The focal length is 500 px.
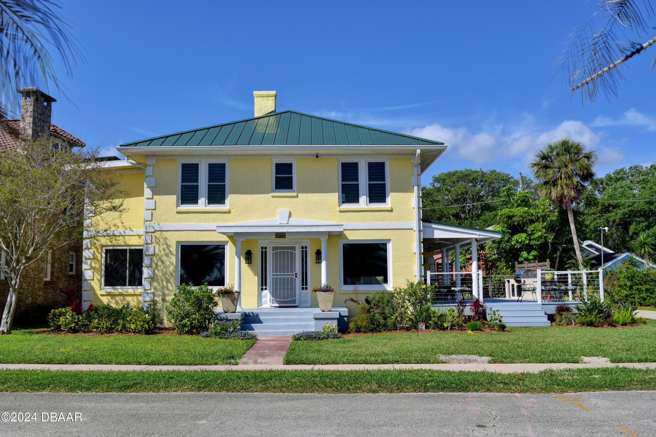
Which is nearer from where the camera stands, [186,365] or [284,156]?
[186,365]

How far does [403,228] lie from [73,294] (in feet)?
38.9

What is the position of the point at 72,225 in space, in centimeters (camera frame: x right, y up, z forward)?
(-826, -23, 1609)

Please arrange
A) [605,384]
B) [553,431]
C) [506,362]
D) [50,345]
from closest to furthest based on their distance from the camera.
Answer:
[553,431] < [605,384] < [506,362] < [50,345]

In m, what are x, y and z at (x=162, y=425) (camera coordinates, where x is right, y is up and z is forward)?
(-2.01, -2.50, 6.02)

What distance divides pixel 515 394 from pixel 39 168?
1349cm

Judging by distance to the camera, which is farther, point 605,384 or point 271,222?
point 271,222

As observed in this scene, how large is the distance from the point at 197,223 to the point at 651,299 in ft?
73.4

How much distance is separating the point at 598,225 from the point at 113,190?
4229 cm

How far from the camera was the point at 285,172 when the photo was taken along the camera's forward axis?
659 inches

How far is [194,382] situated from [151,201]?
30.9 feet

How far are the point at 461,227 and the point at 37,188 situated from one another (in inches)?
523

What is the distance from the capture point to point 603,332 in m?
13.8

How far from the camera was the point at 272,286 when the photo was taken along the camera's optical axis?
1645cm

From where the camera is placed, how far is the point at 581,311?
52.6 ft

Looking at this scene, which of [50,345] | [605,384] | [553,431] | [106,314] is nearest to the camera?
[553,431]

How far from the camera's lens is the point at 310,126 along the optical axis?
18000mm

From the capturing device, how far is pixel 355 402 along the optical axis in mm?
7125

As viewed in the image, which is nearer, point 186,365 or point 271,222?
point 186,365

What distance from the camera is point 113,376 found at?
858 cm

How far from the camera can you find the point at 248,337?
13.6 metres

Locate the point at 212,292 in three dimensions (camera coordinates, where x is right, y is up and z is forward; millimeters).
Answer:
(-3486, -2227, 15031)

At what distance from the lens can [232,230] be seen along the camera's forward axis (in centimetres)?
1546
